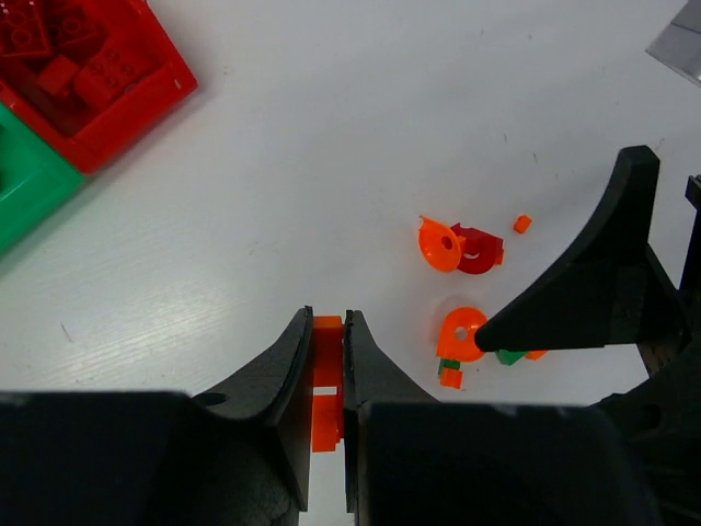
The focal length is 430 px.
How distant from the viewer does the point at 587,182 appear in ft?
1.434

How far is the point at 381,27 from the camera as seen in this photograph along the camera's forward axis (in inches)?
16.71

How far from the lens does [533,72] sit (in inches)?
17.47

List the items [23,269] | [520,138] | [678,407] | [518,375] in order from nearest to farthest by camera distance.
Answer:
[678,407], [23,269], [518,375], [520,138]

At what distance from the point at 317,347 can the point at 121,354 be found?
287mm

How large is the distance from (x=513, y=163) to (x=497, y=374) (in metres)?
0.206

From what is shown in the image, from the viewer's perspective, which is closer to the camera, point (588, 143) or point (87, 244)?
point (87, 244)

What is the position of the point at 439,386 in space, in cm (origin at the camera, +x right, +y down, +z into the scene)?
(8.2, 10.9, 38.8)

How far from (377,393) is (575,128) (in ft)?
1.516

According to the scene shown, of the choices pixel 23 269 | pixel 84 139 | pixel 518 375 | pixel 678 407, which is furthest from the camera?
pixel 518 375

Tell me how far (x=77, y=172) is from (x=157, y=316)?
0.129 metres

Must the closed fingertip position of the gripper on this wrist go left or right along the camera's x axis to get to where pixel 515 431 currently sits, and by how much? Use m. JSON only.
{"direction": "right", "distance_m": 0.018}

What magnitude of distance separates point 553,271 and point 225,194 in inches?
11.08

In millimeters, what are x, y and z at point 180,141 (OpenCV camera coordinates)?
(-151, -111, 381)

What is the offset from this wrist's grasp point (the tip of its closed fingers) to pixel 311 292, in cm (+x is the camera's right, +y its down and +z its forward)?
(-2.7, 0.6, 23.3)

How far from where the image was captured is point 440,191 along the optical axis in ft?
1.351

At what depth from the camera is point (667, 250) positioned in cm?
44.1

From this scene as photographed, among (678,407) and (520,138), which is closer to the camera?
(678,407)

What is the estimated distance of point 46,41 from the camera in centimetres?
33.7

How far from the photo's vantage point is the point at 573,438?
0.104 feet

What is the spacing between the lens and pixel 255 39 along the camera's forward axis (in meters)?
0.404

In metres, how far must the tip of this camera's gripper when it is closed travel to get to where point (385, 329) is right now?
0.245

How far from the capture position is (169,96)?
0.354 metres

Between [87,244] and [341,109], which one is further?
[341,109]

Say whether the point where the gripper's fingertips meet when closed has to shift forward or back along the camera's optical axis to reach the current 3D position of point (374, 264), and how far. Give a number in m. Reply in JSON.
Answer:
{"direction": "forward", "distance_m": 0.244}

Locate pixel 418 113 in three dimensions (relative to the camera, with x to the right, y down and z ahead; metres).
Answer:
(0.068, -0.149, 0.419)

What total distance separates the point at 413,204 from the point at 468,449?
1.264 feet
